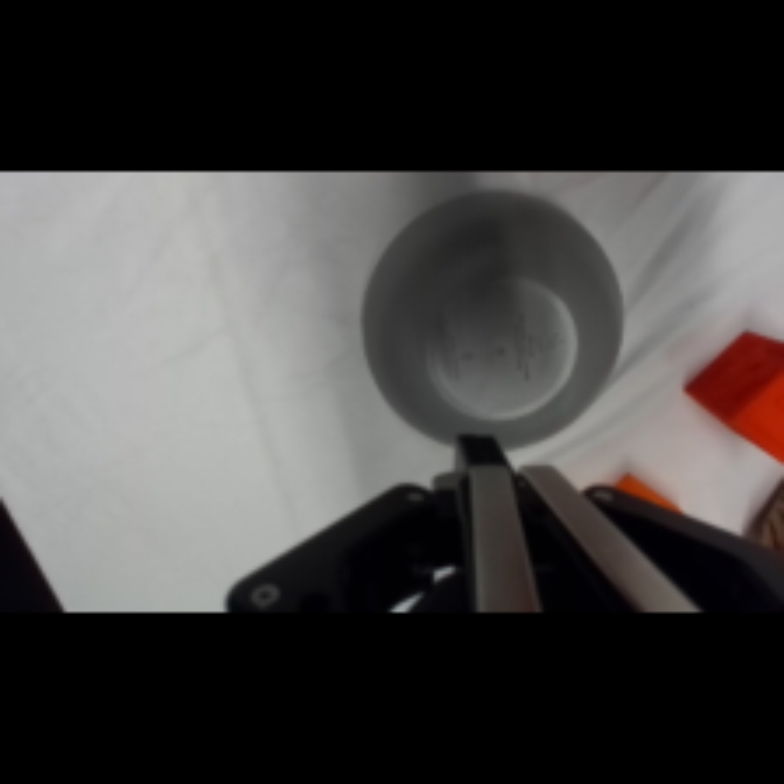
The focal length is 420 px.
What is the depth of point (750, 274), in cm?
28.1
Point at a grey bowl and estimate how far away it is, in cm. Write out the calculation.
Position in the image: (495, 313)
Edges: (365, 320), (621, 320)
Size in pixels = 621 − 365 = 256 px
True size ≈ 15.7 cm
Distance from the camera = focal length × true size / size in pixels = 420 × 15.7 / 256 = 25.8 cm
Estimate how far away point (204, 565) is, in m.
0.385
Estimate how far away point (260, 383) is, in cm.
32.4
